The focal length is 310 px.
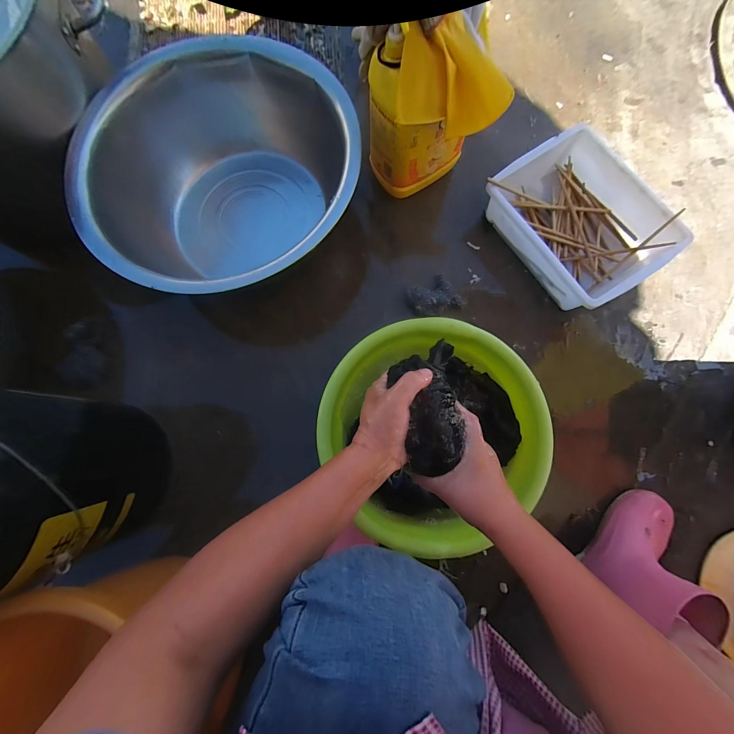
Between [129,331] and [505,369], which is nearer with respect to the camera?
[505,369]

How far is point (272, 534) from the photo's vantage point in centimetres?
27.2

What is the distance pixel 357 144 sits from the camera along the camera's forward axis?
547 mm

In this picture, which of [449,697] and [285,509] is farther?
[285,509]

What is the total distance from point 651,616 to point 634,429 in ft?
1.09

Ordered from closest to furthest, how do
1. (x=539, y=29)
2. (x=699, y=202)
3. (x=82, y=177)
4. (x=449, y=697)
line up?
1. (x=449, y=697)
2. (x=82, y=177)
3. (x=699, y=202)
4. (x=539, y=29)

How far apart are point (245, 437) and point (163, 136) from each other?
64.7 cm

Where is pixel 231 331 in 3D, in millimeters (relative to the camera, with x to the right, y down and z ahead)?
(-295, -77, 671)

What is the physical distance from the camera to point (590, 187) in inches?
26.62

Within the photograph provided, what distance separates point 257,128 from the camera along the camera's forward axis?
70.4 centimetres

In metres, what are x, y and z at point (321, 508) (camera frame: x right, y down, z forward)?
(-0.043, 0.133, 0.290)

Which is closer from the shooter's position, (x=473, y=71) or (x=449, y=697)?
(x=449, y=697)

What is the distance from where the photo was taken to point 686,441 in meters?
0.61

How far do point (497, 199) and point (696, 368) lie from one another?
534mm

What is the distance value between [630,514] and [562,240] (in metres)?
0.54

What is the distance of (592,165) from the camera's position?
0.65 m

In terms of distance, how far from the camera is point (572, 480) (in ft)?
1.98

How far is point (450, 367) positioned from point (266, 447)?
426mm

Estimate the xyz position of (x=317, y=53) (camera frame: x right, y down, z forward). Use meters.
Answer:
(-0.131, -0.829, 0.814)

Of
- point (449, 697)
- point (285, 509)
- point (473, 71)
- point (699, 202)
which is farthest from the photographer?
point (699, 202)

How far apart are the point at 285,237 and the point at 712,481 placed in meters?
1.01

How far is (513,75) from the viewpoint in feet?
2.51

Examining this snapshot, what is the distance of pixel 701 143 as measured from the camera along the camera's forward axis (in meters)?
0.71
